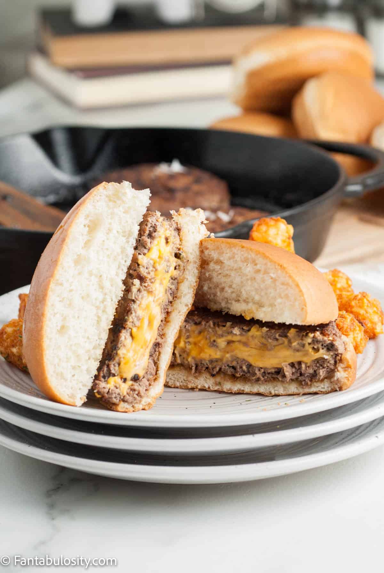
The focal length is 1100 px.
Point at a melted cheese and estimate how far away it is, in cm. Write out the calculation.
Location: (148, 313)
Edge pixels: (124, 392), (164, 224)
Span in the image = √((164 − 124)² + (392 − 224)²) = 173 px
Real span ≈ 8.0 cm
Distance = focal length × real span / span in the image = 1100 × 8.0 / 173 = 50.9 cm
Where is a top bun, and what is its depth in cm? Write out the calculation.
Location: (262, 283)
Edge pixels: (201, 266), (337, 305)
Span in the image = √((337 − 201)² + (305 − 266)²) = 141 px
Real span ≈ 6.5 cm
Distance = focal length × real span / span in the image = 1100 × 6.5 / 141 = 50.7 cm
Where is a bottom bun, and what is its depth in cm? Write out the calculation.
Location: (268, 387)
Edge pixels: (165, 383), (355, 376)
Span in the image = √((355 − 165)² + (383 − 376)²) = 190 px
Real span ≈ 8.8 cm
Distance = focal length × real span / span in the image = 1100 × 8.8 / 190 = 50.9 cm
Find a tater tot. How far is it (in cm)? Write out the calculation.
Location: (273, 232)
Edge pixels: (253, 226), (292, 238)
Span in the image = √((292 − 253)² + (238 − 226)²) = 41 px
Real span ≈ 2.1 cm
Distance = focal length × real span / span in the image = 1100 × 2.1 / 41 = 56.3 cm
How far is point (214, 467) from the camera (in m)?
0.451
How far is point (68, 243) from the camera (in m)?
0.484
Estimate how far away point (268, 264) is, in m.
0.501
